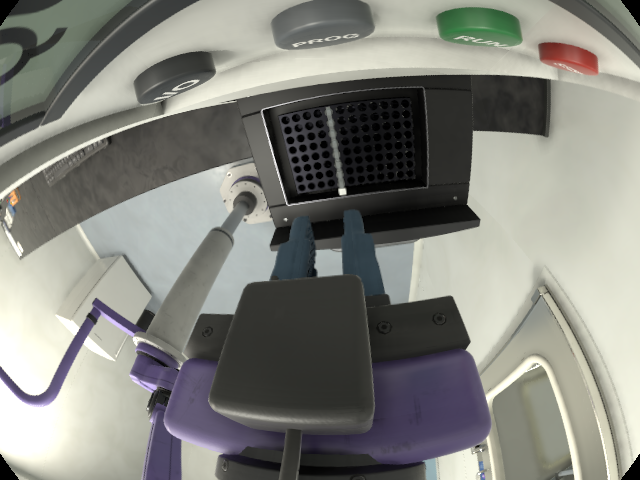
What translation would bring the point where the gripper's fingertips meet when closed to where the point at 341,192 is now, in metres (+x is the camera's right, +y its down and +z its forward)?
(0.013, -0.036, 0.044)

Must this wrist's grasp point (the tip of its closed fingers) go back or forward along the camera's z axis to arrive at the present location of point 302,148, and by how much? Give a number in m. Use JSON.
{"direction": "forward", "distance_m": 0.036}

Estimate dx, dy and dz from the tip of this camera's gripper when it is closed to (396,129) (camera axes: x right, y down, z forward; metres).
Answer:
(0.057, -0.085, 0.012)

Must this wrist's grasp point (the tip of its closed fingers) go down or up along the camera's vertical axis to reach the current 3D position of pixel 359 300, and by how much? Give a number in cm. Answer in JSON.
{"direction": "down", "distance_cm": 2.0}

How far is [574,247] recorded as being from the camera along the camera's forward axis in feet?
0.79

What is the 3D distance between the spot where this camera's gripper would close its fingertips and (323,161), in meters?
0.07

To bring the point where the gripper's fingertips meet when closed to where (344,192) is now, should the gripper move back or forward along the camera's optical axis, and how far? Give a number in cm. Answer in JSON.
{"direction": "forward", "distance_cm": 4.4}

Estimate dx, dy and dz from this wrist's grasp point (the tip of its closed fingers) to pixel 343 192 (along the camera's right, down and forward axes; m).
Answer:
(0.014, -0.036, 0.044)

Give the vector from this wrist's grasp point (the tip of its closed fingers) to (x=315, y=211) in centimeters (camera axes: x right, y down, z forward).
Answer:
(-1.1, -2.0, 6.0)

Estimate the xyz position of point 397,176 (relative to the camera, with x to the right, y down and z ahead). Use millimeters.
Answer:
(71, -58, 198)

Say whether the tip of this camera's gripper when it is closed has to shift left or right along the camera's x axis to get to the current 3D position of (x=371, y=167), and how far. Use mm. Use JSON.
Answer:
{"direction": "right", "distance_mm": 40}

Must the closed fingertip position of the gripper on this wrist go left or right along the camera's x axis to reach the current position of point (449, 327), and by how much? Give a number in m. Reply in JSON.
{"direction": "right", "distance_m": 0.033}

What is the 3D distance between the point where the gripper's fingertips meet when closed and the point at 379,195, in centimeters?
7.5

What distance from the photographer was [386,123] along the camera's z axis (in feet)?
0.58

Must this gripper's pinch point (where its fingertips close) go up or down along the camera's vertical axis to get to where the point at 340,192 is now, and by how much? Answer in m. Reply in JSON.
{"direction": "up", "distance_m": 0.036}

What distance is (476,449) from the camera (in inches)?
15.97

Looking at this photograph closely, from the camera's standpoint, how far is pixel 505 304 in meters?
0.50
